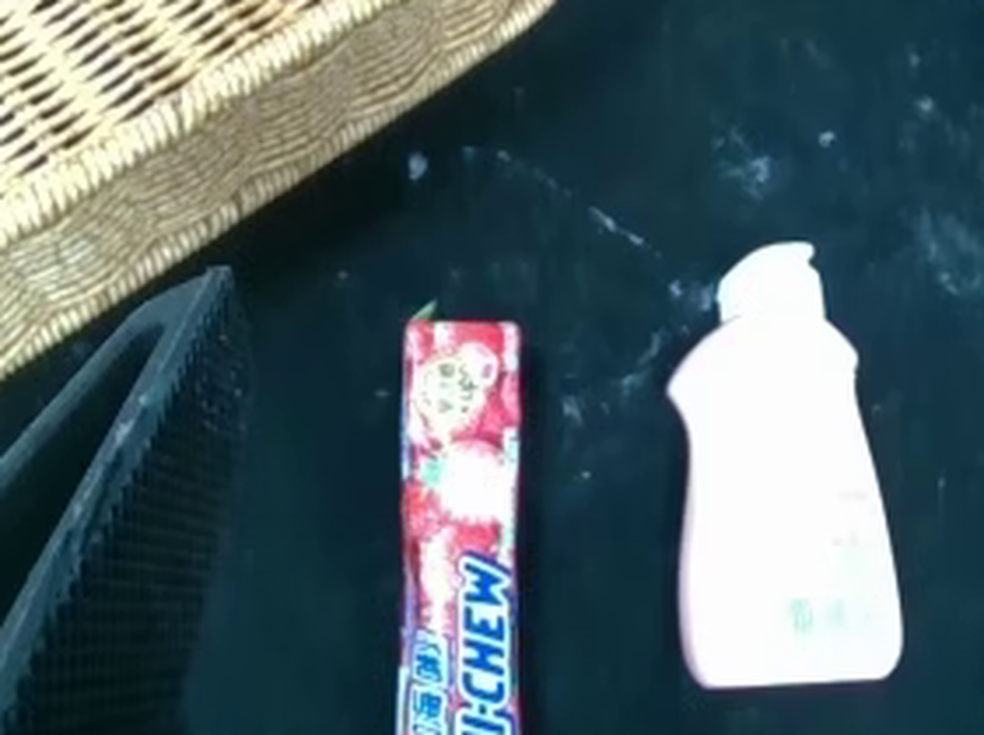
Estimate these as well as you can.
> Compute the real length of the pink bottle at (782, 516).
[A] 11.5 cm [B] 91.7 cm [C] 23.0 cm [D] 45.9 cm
A
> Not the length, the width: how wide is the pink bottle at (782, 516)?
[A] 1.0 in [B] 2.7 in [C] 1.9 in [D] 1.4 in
C
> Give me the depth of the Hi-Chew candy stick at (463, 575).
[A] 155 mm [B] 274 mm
B
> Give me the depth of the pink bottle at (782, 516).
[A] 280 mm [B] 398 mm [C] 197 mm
A
